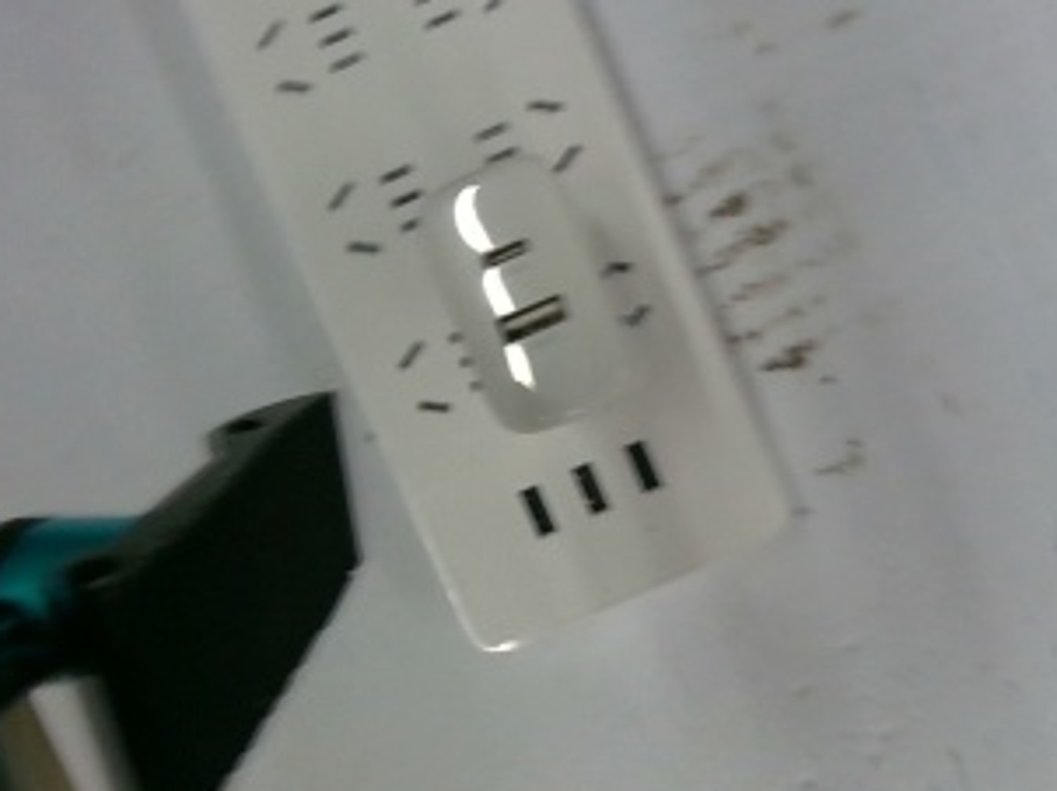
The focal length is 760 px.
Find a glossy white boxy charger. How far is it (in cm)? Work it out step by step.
Position in the image: (537, 358)
Endpoints: (329, 335), (656, 193)
Size in pixels = sqrt((656 - 329)^2 + (335 - 193)^2) = 357 px
True size: about 8.7 cm
Depth = focal length * true size / size in pixels = 760 * 8.7 / 357 = 18.5 cm
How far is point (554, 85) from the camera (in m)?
0.18
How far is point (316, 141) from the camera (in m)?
0.18
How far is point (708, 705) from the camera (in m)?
0.22
